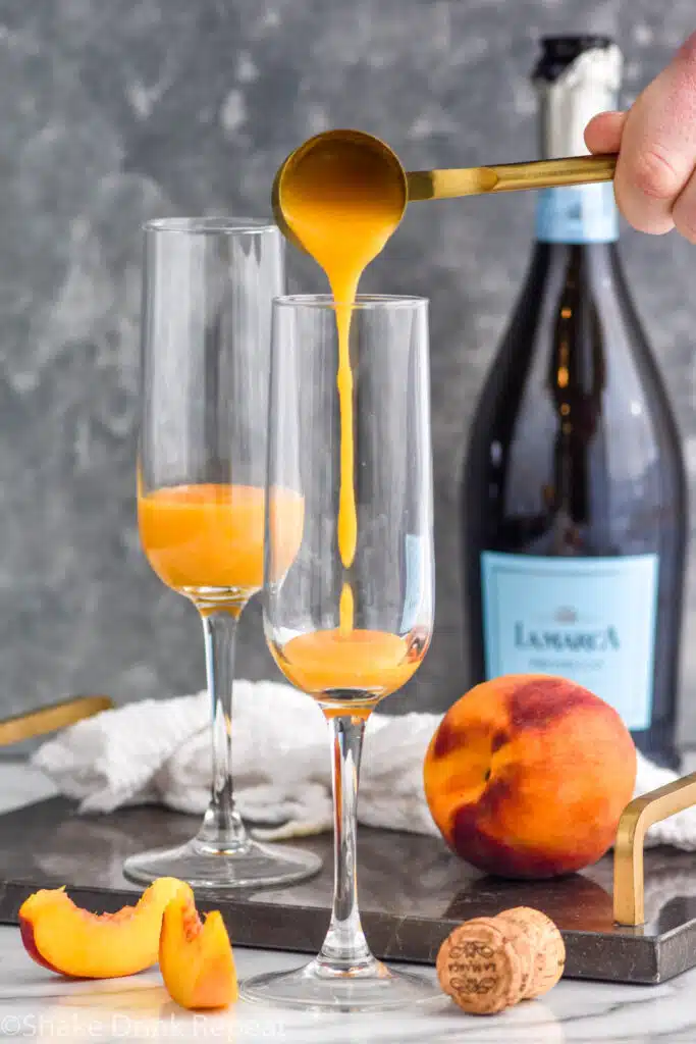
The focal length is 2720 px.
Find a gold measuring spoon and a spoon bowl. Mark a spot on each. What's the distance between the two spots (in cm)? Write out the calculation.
Gold measuring spoon: at (387, 174), depth ~ 88.8 cm
Spoon bowl: at (338, 176), depth ~ 89.6 cm
Difference across the image ~ 1.6 cm
Depth difference = 89.6 - 88.8 = 0.8 cm
Straight-line distance = sqrt(difference across the image**2 + depth difference**2) = sqrt(1.6**2 + 0.8**2) = 1.8 cm
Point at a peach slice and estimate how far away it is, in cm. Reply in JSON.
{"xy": [96, 931], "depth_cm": 84.7}
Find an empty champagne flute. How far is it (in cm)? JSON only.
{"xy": [348, 577], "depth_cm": 80.6}
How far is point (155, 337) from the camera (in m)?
0.957
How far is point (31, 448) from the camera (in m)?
1.263
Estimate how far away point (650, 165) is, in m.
0.901
